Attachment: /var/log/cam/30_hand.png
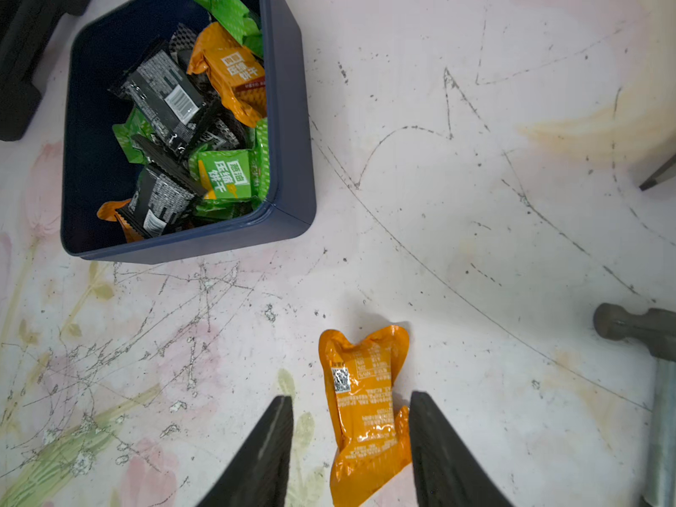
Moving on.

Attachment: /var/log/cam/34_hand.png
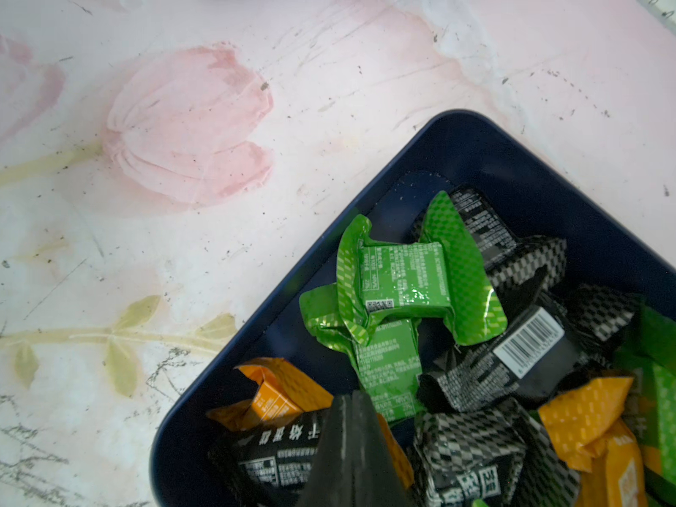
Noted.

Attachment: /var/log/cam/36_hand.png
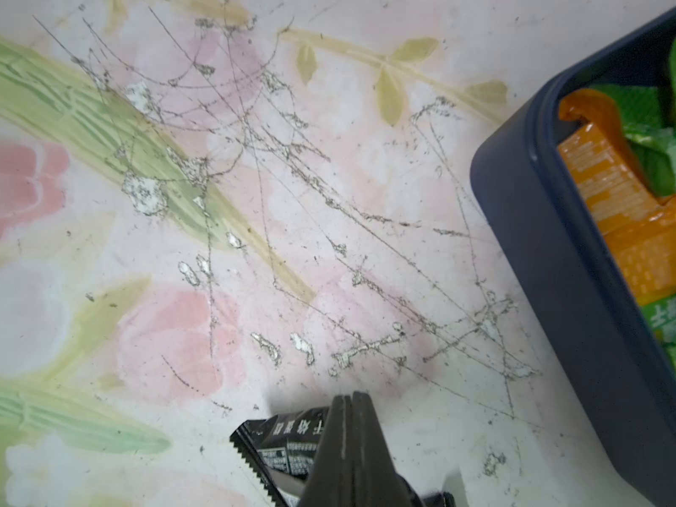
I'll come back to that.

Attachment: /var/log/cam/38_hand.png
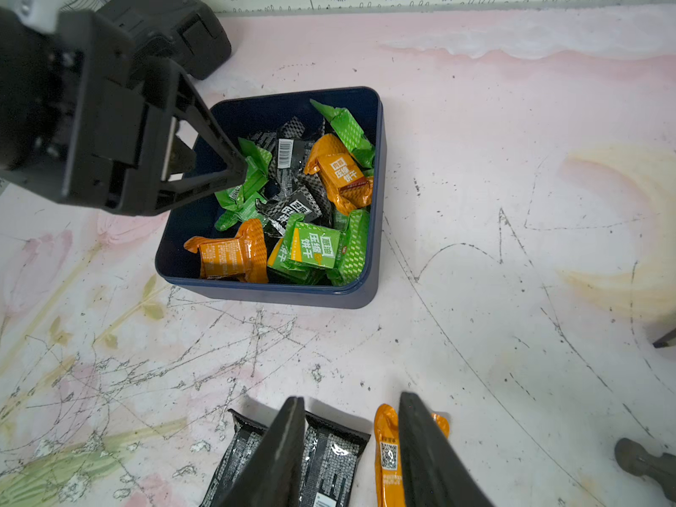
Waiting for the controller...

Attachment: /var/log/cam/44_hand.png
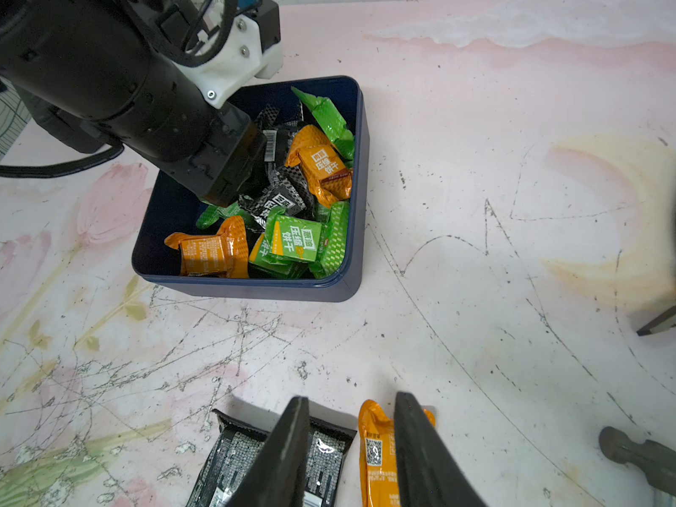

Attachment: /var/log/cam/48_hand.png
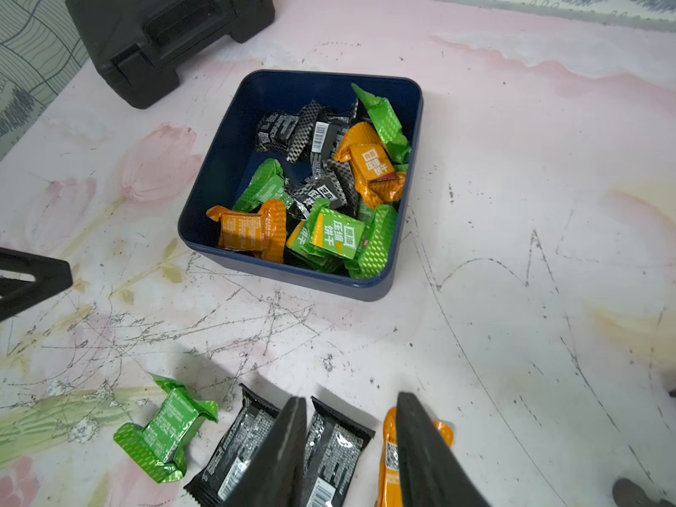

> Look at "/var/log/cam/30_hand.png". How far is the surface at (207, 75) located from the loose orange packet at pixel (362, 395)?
22.8cm
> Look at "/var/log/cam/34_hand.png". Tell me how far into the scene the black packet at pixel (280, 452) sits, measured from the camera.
11.2cm
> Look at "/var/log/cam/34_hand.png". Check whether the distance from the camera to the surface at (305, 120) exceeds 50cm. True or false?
False
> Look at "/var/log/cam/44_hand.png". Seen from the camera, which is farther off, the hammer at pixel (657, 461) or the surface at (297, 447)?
The hammer at pixel (657, 461)
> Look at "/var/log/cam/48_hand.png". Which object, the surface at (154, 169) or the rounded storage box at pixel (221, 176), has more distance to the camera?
The surface at (154, 169)
